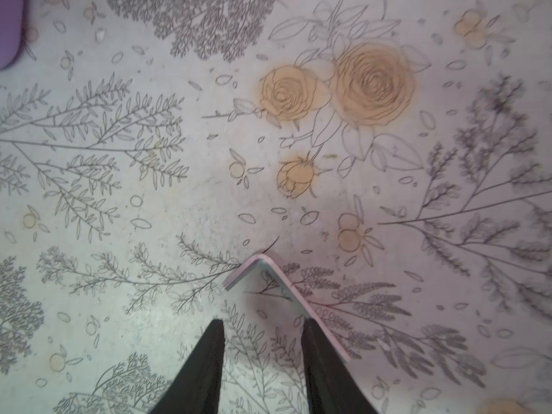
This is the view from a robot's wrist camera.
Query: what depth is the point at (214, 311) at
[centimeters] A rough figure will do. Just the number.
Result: 12
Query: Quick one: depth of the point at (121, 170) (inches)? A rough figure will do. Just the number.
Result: 5
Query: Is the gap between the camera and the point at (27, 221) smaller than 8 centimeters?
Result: no
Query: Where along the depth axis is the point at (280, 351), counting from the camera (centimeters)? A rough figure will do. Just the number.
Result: 12
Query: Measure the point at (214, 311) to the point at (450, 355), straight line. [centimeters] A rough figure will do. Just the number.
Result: 11
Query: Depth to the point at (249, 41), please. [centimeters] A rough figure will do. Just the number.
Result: 12
